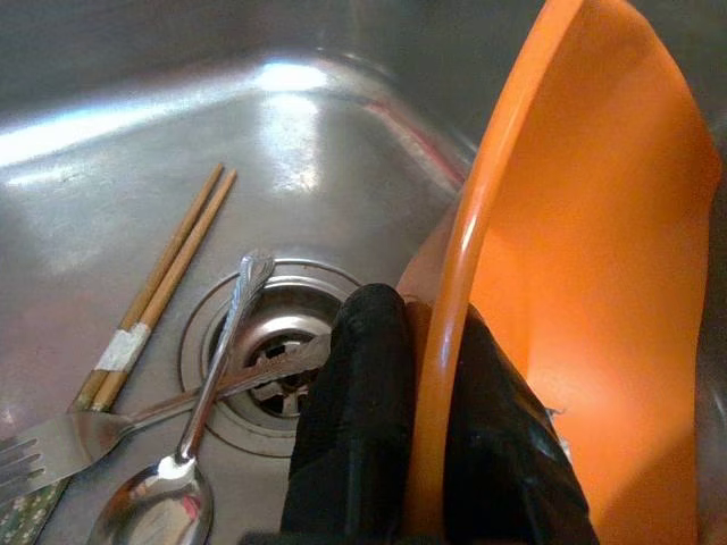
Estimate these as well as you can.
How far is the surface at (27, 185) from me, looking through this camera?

Looks like 24.2 cm.

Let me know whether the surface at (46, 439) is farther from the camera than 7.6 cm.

Yes

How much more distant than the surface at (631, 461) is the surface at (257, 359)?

Roughly 7.7 cm.

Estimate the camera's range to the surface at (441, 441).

6.1 cm.

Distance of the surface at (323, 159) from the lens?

That's 29.9 cm.

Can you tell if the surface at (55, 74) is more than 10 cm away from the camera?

Yes

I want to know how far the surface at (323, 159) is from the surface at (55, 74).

Roughly 15.0 cm in a straight line.

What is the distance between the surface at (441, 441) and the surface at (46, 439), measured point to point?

Around 19.0 cm.

